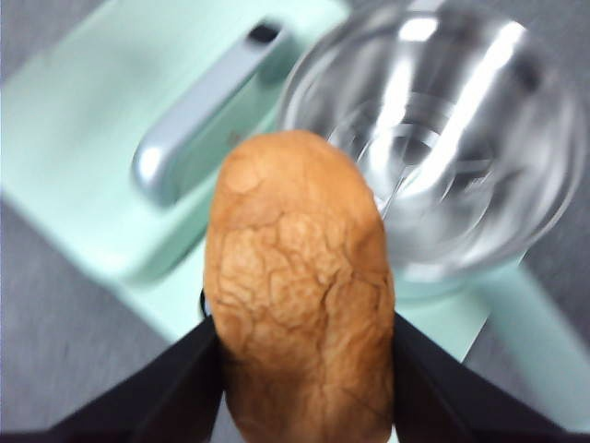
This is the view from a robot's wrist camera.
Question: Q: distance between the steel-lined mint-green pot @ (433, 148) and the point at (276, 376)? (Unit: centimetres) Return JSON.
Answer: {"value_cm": 20.7}

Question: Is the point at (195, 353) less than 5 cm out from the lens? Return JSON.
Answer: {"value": false}

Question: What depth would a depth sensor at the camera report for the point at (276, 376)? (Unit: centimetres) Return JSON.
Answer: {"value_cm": 9.5}

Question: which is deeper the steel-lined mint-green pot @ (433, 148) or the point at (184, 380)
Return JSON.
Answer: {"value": "steel-lined mint-green pot @ (433, 148)"}

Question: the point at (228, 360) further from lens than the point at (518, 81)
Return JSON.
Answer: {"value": false}

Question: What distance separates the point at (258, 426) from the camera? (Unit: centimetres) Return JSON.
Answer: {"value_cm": 9.9}

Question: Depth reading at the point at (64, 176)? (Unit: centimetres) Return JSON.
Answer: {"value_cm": 27.5}

